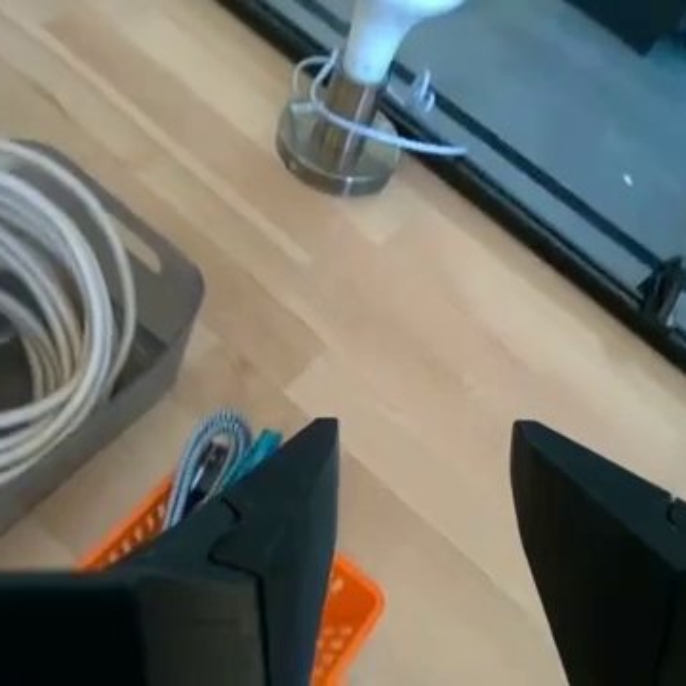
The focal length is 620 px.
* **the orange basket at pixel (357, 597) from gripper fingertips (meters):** 0.196
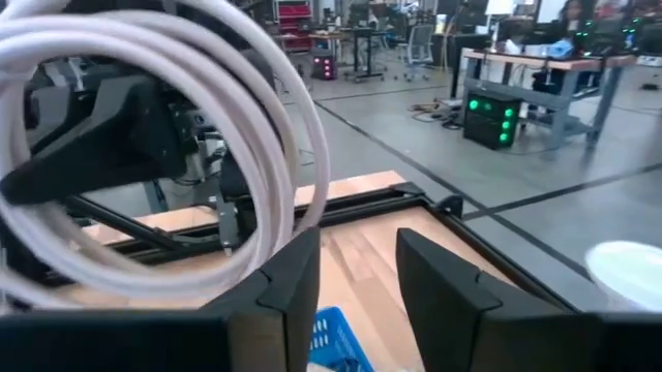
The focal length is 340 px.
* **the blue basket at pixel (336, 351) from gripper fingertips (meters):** 0.355
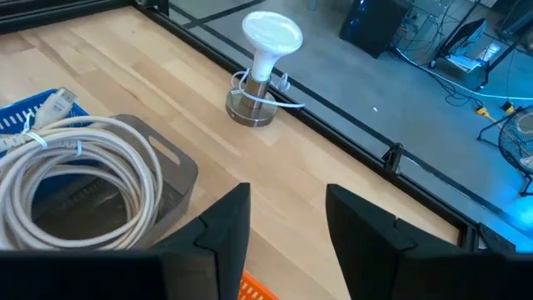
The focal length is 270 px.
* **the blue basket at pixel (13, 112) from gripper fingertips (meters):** 0.398
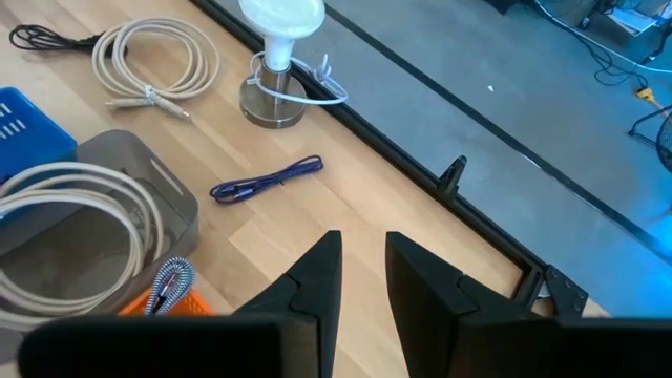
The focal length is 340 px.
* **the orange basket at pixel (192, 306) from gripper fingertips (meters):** 0.278
